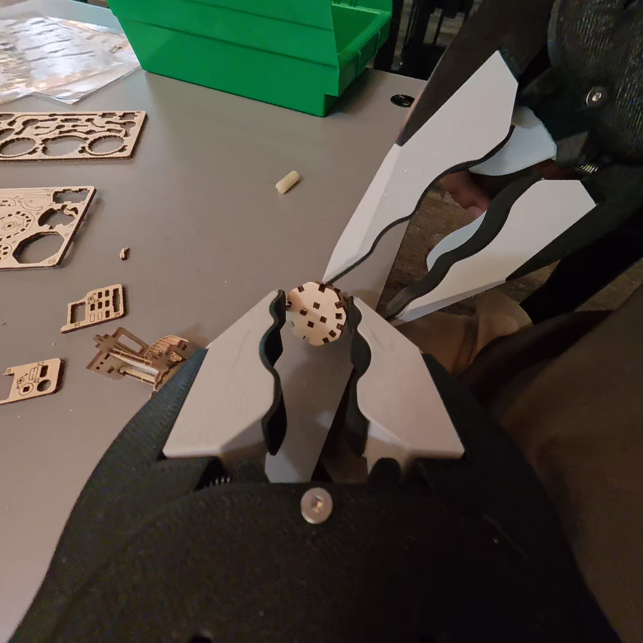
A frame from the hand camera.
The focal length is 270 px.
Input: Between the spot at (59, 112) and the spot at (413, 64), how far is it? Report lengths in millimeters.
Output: 2314
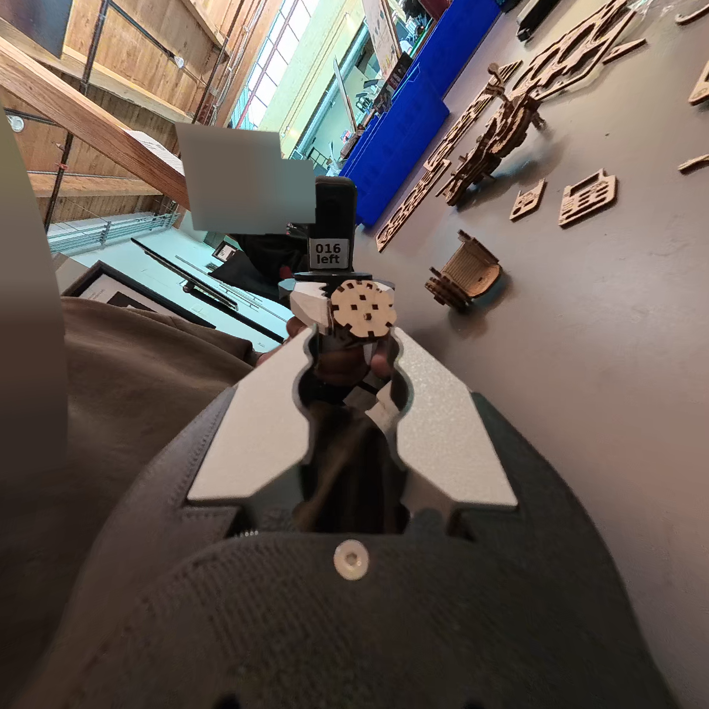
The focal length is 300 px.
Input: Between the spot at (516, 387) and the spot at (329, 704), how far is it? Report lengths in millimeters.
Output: 153
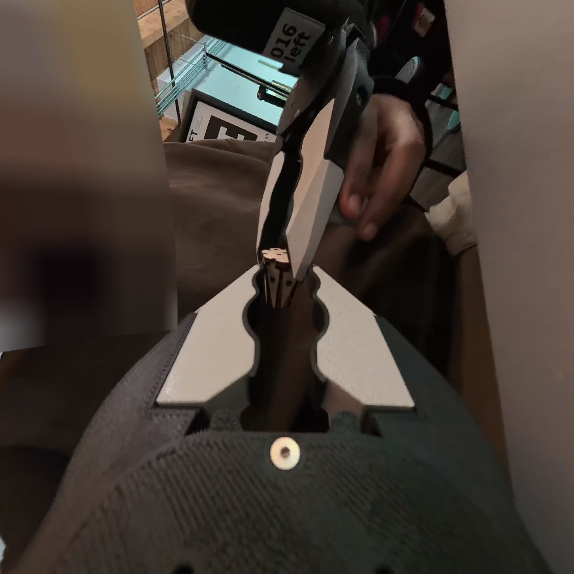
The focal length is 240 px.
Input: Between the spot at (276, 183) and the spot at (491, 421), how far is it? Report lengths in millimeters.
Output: 189
